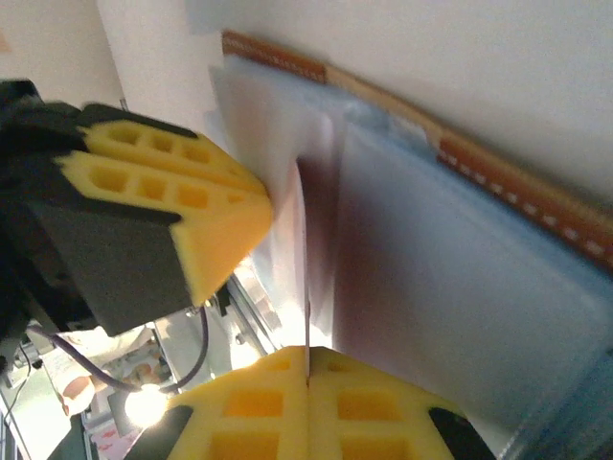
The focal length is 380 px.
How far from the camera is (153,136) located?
13.2 centimetres

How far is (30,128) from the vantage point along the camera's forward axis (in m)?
0.113

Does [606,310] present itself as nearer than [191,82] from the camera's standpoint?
Yes

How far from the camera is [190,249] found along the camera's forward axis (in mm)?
111

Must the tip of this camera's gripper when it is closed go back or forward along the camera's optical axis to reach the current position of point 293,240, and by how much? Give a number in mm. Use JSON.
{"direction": "forward", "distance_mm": 33}

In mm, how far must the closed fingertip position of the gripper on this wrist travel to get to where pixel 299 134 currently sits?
60

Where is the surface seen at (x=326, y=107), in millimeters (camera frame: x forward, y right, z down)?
(91, 5, -30)

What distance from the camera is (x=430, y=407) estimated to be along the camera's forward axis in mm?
63

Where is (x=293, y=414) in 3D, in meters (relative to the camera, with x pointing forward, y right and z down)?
(0.062, -0.002, 0.030)

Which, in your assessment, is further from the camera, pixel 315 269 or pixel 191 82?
pixel 191 82

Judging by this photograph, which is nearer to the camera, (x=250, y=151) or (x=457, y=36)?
(x=457, y=36)

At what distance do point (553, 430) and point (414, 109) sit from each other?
0.064 metres

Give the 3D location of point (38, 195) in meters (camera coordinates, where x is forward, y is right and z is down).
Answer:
(0.095, -0.068, -0.009)

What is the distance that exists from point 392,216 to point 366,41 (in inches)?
1.49

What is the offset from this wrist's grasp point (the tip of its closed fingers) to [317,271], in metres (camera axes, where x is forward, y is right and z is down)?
(0.029, 0.003, -0.020)

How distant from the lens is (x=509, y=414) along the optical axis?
74 millimetres

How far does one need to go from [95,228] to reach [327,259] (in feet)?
0.214

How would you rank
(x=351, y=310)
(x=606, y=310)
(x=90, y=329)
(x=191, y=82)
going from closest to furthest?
(x=606, y=310) < (x=351, y=310) < (x=90, y=329) < (x=191, y=82)

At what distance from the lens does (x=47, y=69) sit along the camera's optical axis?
51.5cm

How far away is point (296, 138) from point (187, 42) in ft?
0.414

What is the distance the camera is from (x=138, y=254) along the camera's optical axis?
0.358ft

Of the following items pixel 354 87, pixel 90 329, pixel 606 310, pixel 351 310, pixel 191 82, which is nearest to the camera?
pixel 606 310

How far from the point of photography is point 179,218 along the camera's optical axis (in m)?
0.107

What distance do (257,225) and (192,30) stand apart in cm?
11.1

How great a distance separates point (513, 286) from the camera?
2.49 inches

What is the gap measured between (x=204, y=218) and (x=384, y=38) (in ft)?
0.223

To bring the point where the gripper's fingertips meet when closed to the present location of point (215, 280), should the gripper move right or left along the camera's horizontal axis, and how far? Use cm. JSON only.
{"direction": "left", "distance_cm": 3.2}
